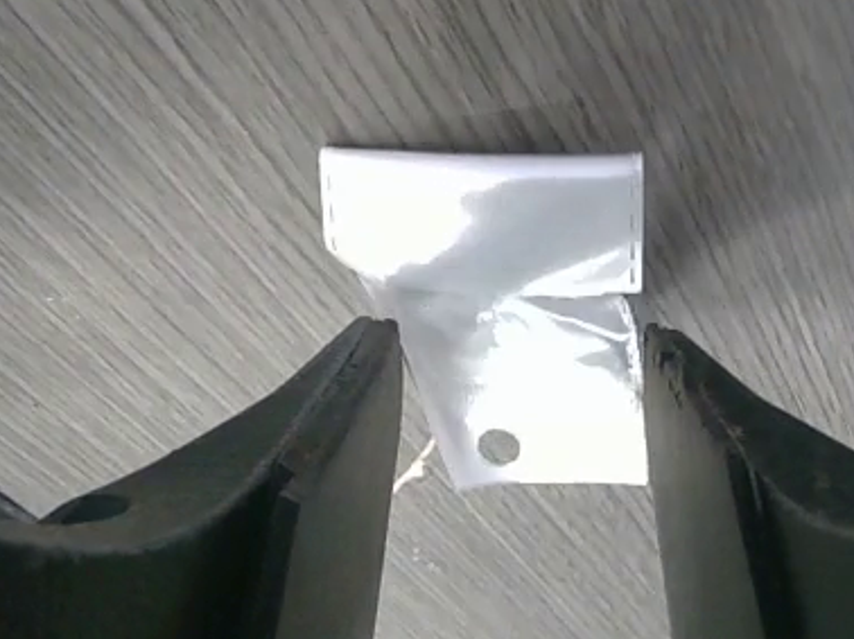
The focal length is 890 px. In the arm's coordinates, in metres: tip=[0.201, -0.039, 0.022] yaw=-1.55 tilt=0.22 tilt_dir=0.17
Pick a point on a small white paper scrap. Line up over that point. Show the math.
Small white paper scrap: at (482, 222)
Going straight down, the gripper lands at: (522, 303)
Offset right in the picture ≈ -0.006 m
Offset up in the picture ≈ 0.018 m
Picture right, in the arm's axes = (cos(yaw), sin(yaw)) = (cos(-1.55), sin(-1.55)) = (0.021, -1.000)
Picture up, in the arm's axes = (-sin(yaw), cos(yaw)) = (1.000, 0.021)
Move = offset right · picture right + offset up · picture up = -0.006 · (0.021, -1.000) + 0.018 · (1.000, 0.021) = (0.018, 0.006) m
New position = tip + move = (0.201, -0.039) + (0.018, 0.006) = (0.219, -0.033) m
Length of the move = √(0.018² + 0.006²) = 0.019 m
Already lined up (within 0.02 m)? 0.019 < 0.02, so yes
